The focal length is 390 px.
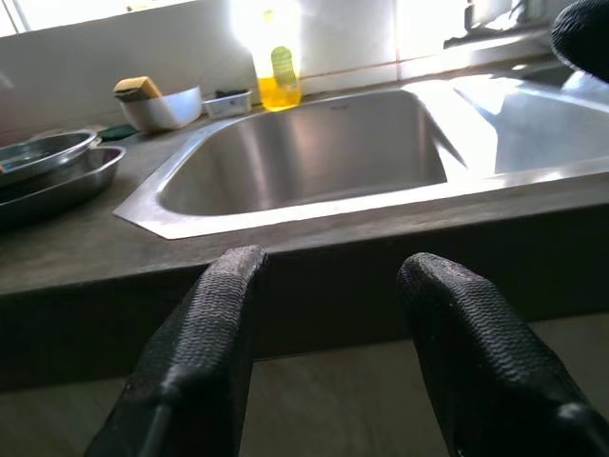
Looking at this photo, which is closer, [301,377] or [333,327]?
[333,327]

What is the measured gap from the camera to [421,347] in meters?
0.090

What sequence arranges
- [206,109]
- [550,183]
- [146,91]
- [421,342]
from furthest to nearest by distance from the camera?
[206,109] > [146,91] > [550,183] > [421,342]

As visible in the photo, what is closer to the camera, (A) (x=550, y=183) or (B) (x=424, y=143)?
(A) (x=550, y=183)

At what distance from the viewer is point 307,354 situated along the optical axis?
25.0cm

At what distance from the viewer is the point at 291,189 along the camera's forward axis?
0.686 meters

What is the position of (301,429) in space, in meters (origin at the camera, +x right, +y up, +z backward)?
(-0.005, -0.156, -0.303)

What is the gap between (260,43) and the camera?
2.020ft

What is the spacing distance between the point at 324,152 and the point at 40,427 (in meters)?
0.532

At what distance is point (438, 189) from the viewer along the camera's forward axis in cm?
23.7

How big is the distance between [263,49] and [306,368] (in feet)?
1.715

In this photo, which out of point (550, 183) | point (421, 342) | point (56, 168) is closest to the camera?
point (421, 342)

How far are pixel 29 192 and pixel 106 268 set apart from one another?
5.67 inches

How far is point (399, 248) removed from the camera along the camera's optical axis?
0.660ft

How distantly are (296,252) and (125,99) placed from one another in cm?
52.6

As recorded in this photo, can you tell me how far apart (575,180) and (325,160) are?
1.617ft

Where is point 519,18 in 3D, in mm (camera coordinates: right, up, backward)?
(311, 312, -569)

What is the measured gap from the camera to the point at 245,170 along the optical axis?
611mm

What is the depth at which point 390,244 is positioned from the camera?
0.200m

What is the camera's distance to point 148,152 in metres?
0.507

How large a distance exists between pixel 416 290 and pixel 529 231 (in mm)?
138

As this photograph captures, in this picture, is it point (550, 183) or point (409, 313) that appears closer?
point (409, 313)

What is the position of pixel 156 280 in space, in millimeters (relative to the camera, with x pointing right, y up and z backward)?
(-83, -28, -213)
